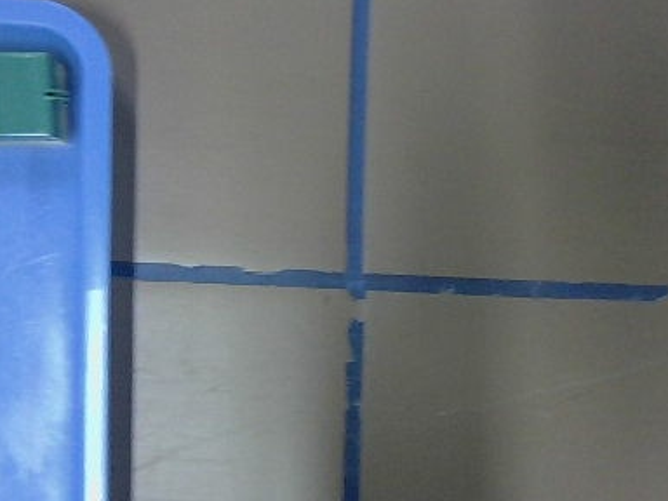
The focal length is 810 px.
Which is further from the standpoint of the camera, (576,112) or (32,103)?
(576,112)

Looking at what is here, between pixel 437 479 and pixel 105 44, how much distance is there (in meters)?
0.306

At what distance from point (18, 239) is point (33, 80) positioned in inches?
3.42

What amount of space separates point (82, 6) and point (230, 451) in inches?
10.18

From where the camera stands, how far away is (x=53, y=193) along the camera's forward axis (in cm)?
44.8

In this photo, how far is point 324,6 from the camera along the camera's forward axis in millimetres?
454

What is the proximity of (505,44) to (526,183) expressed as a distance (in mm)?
81

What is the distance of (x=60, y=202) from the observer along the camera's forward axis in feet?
1.469

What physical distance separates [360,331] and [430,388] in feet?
0.171

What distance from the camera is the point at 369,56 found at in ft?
1.494

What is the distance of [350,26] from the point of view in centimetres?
45.5

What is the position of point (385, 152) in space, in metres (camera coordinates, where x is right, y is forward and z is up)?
(0.029, 0.457, 0.056)

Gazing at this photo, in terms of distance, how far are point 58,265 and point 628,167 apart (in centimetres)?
32.7

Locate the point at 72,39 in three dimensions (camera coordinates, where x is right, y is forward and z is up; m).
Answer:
(-0.133, 0.420, 0.108)

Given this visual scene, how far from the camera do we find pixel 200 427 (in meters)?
0.455

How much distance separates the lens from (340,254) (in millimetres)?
456

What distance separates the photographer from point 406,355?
1.505 feet

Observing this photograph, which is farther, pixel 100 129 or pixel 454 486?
pixel 454 486

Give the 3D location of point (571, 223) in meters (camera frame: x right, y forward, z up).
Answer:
(0.138, 0.461, 0.016)

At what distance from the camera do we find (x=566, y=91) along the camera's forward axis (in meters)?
0.460
